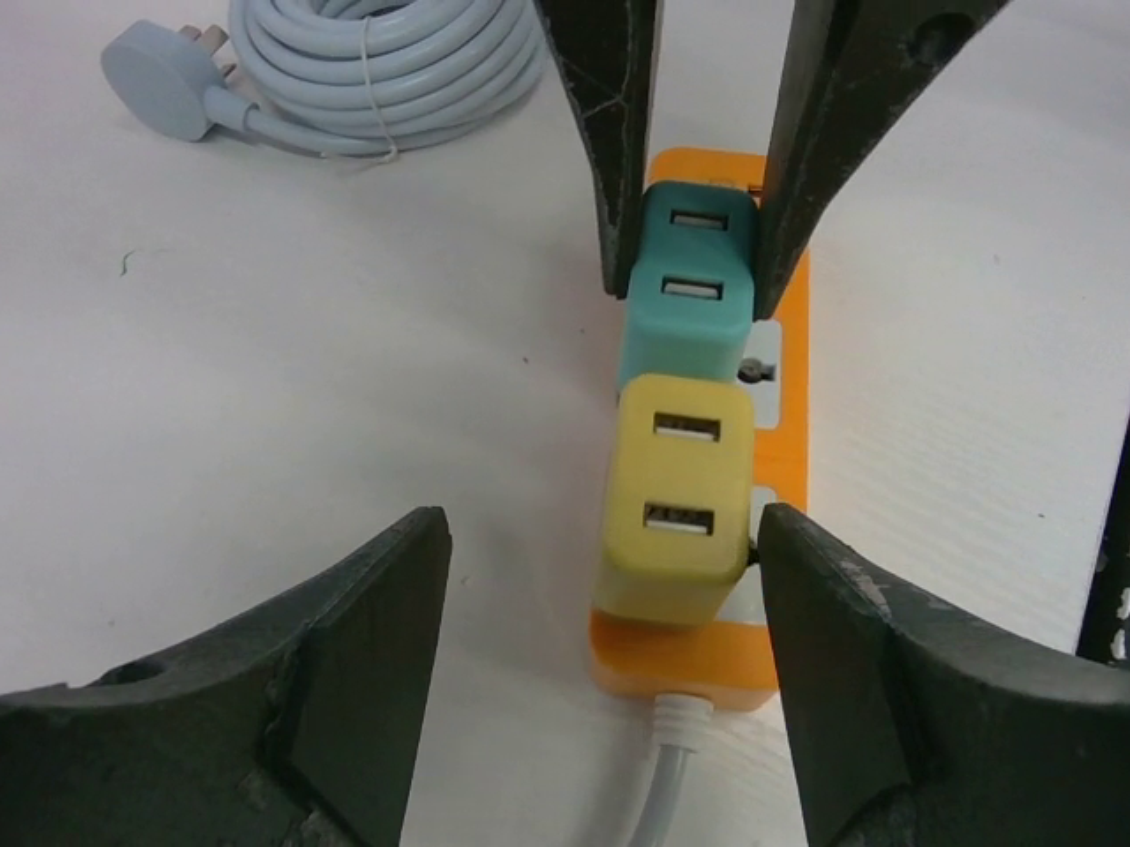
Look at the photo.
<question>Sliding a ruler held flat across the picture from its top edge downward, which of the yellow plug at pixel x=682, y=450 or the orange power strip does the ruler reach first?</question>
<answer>the yellow plug</answer>
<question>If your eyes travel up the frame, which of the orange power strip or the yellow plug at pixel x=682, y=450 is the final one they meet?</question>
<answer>the yellow plug</answer>
